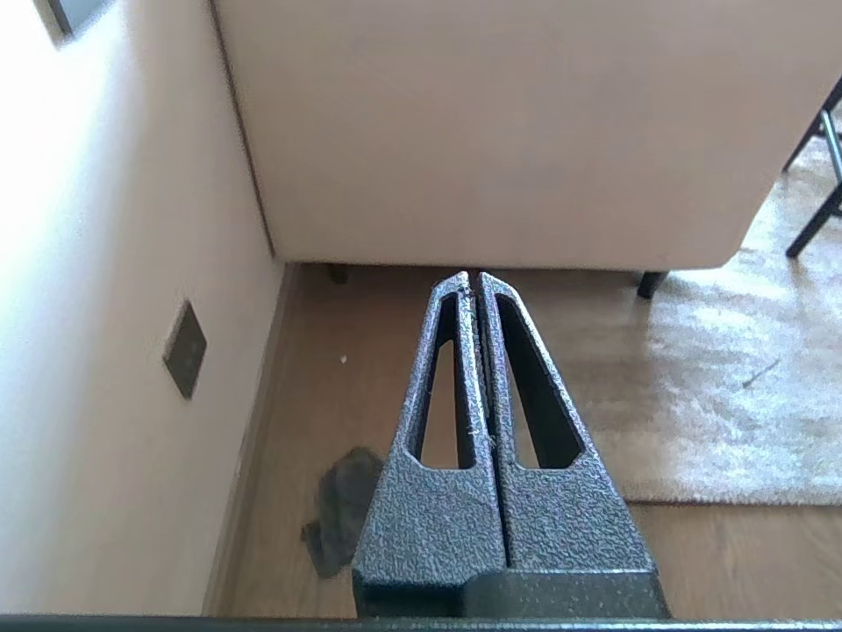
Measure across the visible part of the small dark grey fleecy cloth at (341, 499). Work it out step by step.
Real size ≈ 20.5 cm
Endpoints: (317, 572), (360, 447)
Size in pixels = sqrt((360 - 317)^2 + (572 - 447)^2) = 132 px
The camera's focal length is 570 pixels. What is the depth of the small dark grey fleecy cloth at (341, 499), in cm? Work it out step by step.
Depth = focal length * real size / size in pixels = 570 * 20.5 / 132 = 88.5 cm
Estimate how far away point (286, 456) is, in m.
0.95
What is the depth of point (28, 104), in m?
0.38
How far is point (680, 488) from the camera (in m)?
0.93
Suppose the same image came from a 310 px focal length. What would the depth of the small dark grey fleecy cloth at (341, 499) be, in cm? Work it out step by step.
Depth = focal length * real size / size in pixels = 310 * 20.5 / 132 = 48.1 cm
